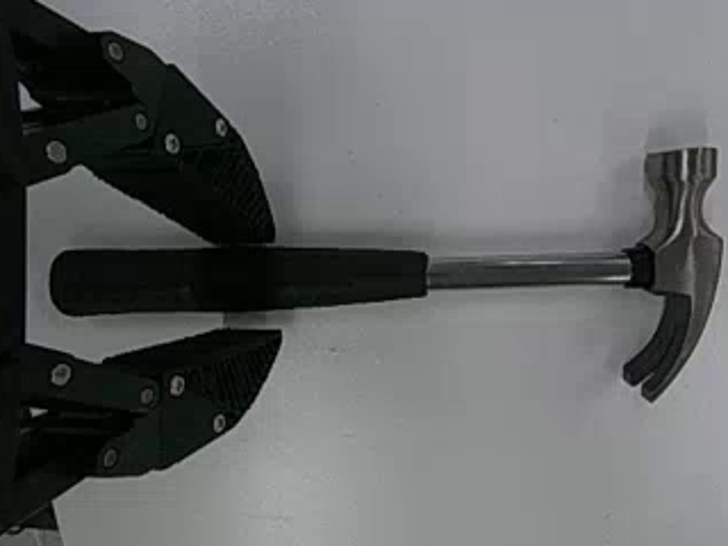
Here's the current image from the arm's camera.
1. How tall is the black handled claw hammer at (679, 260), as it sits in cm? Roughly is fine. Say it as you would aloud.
two centimetres
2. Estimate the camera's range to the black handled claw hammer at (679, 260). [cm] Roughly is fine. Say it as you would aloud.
nineteen centimetres
